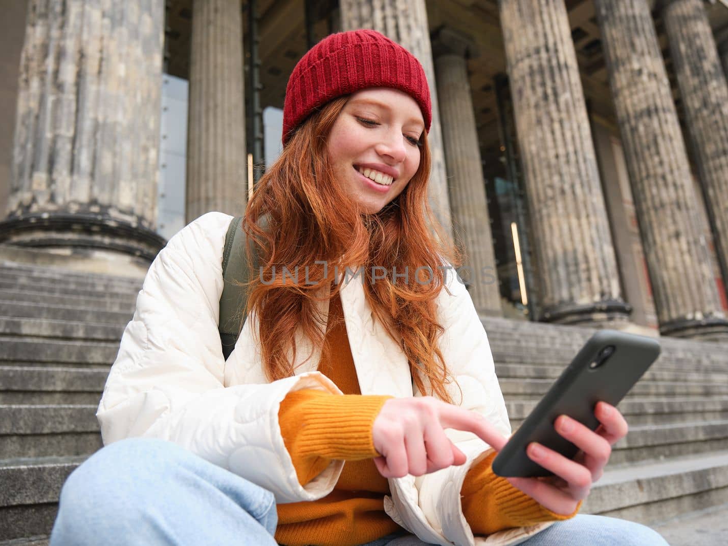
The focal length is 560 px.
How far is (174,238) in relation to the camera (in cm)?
129

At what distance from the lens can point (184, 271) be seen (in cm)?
120

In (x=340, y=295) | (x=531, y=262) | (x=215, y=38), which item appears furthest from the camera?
(x=531, y=262)

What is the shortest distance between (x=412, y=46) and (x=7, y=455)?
22.6ft

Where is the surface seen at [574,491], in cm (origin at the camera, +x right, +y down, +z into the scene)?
(31, 32, 83)

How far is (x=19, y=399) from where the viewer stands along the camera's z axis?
93.7 inches

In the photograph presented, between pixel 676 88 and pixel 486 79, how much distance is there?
7619 mm

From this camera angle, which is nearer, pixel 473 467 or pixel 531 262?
pixel 473 467

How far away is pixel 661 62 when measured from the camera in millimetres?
12379

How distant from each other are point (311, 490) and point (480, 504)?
0.33 metres

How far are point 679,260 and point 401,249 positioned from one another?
11.9 meters

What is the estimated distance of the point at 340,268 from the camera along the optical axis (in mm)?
1295

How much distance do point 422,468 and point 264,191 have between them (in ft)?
3.01

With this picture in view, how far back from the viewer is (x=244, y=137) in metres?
11.1

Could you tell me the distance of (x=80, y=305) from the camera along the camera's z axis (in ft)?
12.4

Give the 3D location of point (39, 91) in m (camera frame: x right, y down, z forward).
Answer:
(-2.96, -1.66, 5.18)

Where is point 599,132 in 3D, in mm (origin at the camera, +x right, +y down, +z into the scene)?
(8621, -5140, 20293)

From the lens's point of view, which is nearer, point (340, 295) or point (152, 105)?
point (340, 295)

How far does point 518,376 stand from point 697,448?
138cm

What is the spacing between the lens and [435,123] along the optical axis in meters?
7.99

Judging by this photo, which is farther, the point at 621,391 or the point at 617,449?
the point at 617,449

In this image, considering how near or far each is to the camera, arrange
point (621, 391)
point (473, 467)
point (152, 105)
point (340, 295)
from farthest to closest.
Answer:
point (152, 105) > point (340, 295) > point (473, 467) > point (621, 391)

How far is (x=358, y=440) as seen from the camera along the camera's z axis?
77cm
